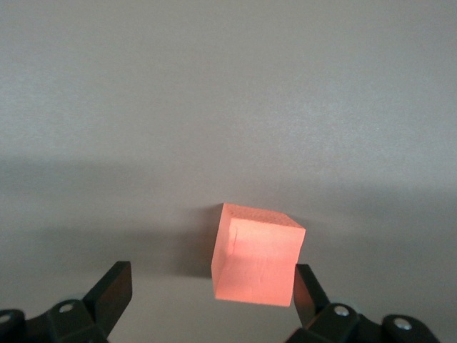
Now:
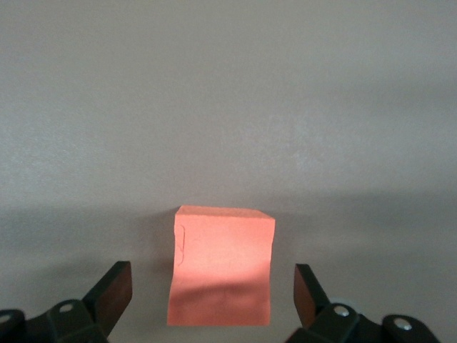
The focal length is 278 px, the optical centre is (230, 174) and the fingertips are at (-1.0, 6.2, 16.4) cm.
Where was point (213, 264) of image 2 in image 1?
[255, 258]
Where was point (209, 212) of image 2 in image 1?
[251, 214]
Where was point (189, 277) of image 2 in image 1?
[237, 266]
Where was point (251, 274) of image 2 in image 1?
[282, 269]
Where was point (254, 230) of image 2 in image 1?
[288, 236]
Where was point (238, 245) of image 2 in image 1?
[275, 246]
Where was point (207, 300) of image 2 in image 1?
[248, 285]
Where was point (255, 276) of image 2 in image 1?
[284, 271]
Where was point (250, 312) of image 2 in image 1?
[278, 296]
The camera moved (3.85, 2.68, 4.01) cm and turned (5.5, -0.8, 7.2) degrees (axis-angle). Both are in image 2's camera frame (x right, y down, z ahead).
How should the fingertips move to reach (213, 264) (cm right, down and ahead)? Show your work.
Same point in image 1: (255, 258)
Lens distortion: small
Corrected for the turn = (255, 258) rotated by (-5.5, 0.8, -7.2) degrees = (272, 284)
Parallax in x = 272 - 213 = 59 px
Pixels from centre = 272 - 230 = 42 px
Depth = (focal length * move right - pixels from centre * move ahead) / parallax = (278 * 3.85 - 42 * 4.01) / 59 = (1070.3 - 168.42) / 59 = 901.88 / 59 = 15.3 cm
Right of the camera = (x - centre x) * depth / focal length = (213 - 230) * 15.3 / 278 = -0.9 cm
Down from the camera = (y - centre y) * depth / focal length = (264 - 174) * 15.3 / 278 = 5.0 cm
Offset = (right, down, depth) - fingertips = (-0.9, 5.0, 15.3) - (-1.0, 6.2, 16.4) = (0.1, -1.2, -1.1) cm
Would the fingertips close on that exact spot? maybe
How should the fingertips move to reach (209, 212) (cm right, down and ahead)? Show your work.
Same point in image 1: (251, 214)
Lens distortion: small
Corrected for the turn = (251, 214) rotated by (-5.5, 0.8, -7.2) degrees = (262, 238)
Parallax in x = 262 - 209 = 53 px
Pixels from centre = 262 - 230 = 32 px
Depth = (focal length * move right - pixels from centre * move ahead) / parallax = (278 * 3.85 - 32 * 4.01) / 53 = (1070.3 - 128.32) / 53 = 941.98 / 53 = 17.8 cm
Right of the camera = (x - centre x) * depth / focal length = (209 - 230) * 17.8 / 278 = -1.3 cm
Down from the camera = (y - centre y) * depth / focal length = (212 - 174) * 17.8 / 278 = 2.4 cm
Offset = (right, down, depth) - fingertips = (-1.3, 2.4, 17.8) - (-1.0, 6.2, 16.4) = (-0.3, -3.8, 1.4) cm
Would the fingertips close on that exact spot? no
